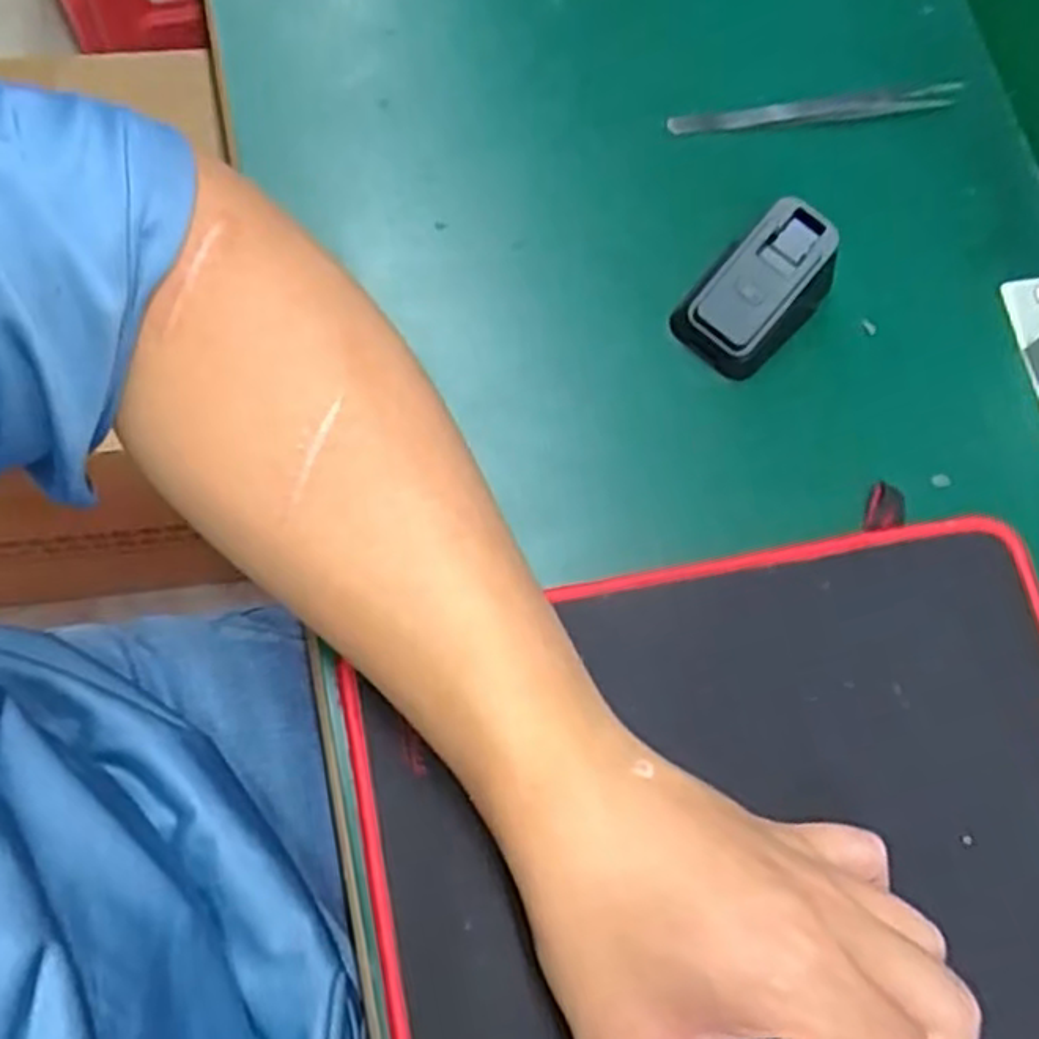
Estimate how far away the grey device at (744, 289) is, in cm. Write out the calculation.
Opposite edges: (827, 219), (700, 358)
Actual span across the line of sight ≈ 7.7 cm
Apparent span = √((827 - 700)² + (358 - 219)²) = 188 px
Focal length ≈ 980 px
Depth = focal length · actual span / apparent span = 980 · 7.7 / 188 = 40.1 cm
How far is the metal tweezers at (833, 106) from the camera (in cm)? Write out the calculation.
Opposite edges: (666, 128), (956, 95)
Actual span across the line of sight ≈ 13.1 cm
Apparent span = √((956 - 666)² + (128 - 95)²) = 292 px
Depth = focal length · actual span / apparent span = 980 · 13.1 / 292 = 44.0 cm
